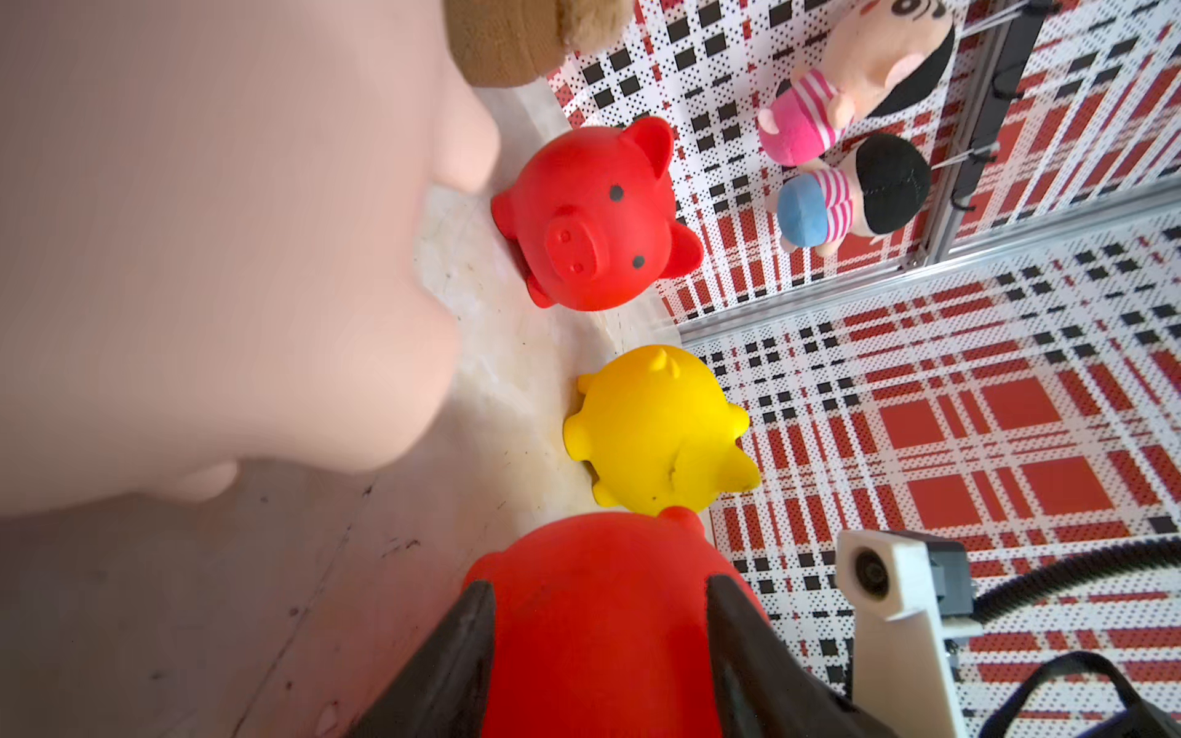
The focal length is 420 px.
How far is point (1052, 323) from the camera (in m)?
0.65
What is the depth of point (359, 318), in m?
0.05
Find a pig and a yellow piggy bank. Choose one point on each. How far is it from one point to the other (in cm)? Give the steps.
Pig: at (584, 211), depth ≈ 22.0 cm
Yellow piggy bank: at (654, 428), depth ≈ 25.1 cm
Difference in the image plane ≈ 12.0 cm
Depth difference = 25.1 − 22.0 = 3.1 cm
Distance = √(difference in the image plane² + depth difference²) = √(12.0² + 3.1²) = 12.4 cm
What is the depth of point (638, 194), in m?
0.22
